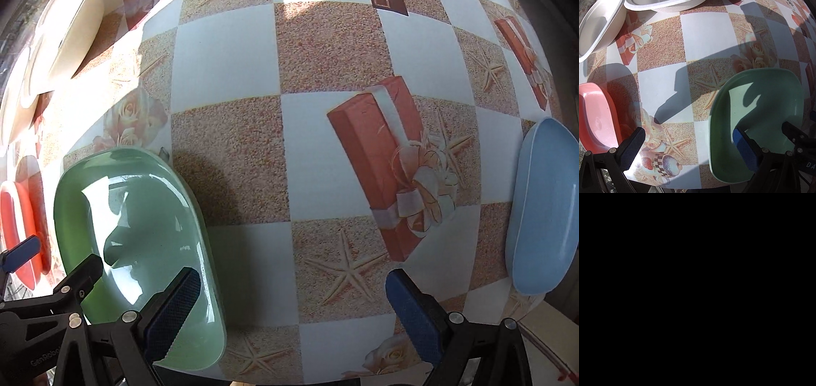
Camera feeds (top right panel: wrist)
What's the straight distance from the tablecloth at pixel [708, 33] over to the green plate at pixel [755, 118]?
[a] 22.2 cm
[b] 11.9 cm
b
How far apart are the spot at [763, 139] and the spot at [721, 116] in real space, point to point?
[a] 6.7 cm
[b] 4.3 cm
a
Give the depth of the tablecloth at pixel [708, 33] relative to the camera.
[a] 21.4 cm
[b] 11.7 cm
b
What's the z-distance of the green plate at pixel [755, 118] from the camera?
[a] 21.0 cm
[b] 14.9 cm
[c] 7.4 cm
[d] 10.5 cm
d
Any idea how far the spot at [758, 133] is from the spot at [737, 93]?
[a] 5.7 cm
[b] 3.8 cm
a
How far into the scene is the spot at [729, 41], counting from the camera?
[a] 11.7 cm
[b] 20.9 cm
a
